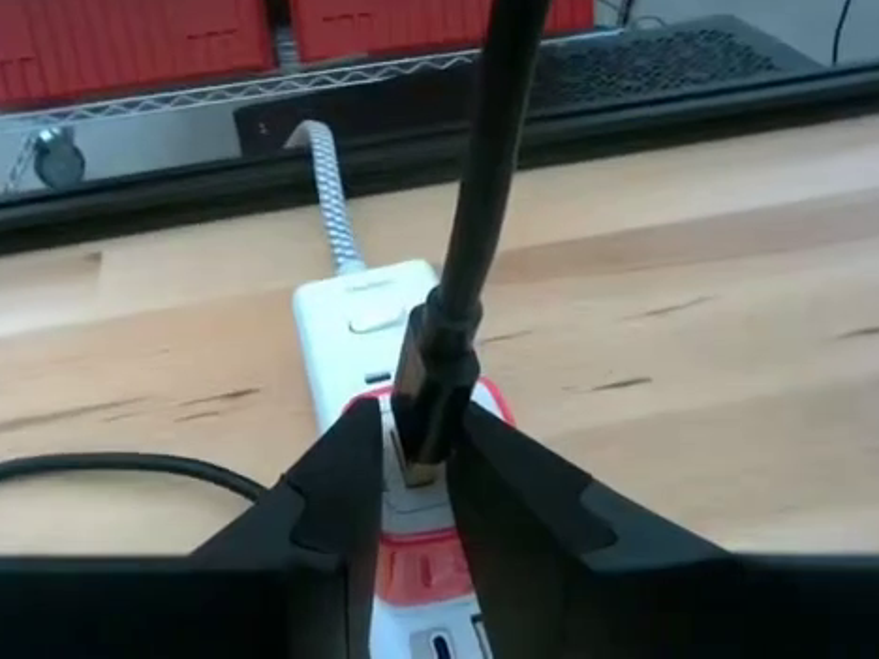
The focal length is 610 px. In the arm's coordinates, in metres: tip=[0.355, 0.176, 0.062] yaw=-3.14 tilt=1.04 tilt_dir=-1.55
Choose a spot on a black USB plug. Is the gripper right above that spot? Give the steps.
Black USB plug: at (429, 385)
Spot straight below the gripper: (410, 432)
Offset right in the picture: about 0.002 m
Offset up in the picture: about -0.004 m
Picture right, in the arm's axes = (cos(yaw), sin(yaw)) = (cos(-3.14), sin(-3.14)) = (-1.000, -0.002)
Picture up, in the arm's axes = (-sin(yaw), cos(yaw)) = (0.002, -1.000)
Move = offset right * picture right + offset up * picture up = 0.002 * (-1.000, -0.002) + (-0.004) * (0.002, -1.000) = (-0.002, 0.004) m
Target = tip + move = (0.355, 0.176) + (-0.002, 0.004) = (0.353, 0.180) m
Length of the move = sqrt((-0.002)^2 + 0.004^2) = 0.004 m
Lined up (within 0.02 m)? 0.004 < 0.02, so yes
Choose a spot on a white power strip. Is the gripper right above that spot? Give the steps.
White power strip: at (378, 331)
Spot straight below the gripper: (410, 432)
Offset right in the picture: about -0.005 m
Offset up in the picture: about 0.047 m
Picture right, in the arm's axes = (cos(yaw), sin(yaw)) = (cos(-3.14), sin(-3.14)) = (-1.000, -0.002)
Picture up, in the arm's axes = (-sin(yaw), cos(yaw)) = (0.002, -1.000)
Move = offset right * picture right + offset up * picture up = -0.005 * (-1.000, -0.002) + 0.047 * (0.002, -1.000) = (0.005, -0.047) m
Target = tip + move = (0.355, 0.176) + (0.005, -0.047) = (0.360, 0.129) m
Length of the move = sqrt(0.005^2 + (-0.047)^2) = 0.047 m
Lined up (within 0.02 m)? 0.047 >= 0.02, so no
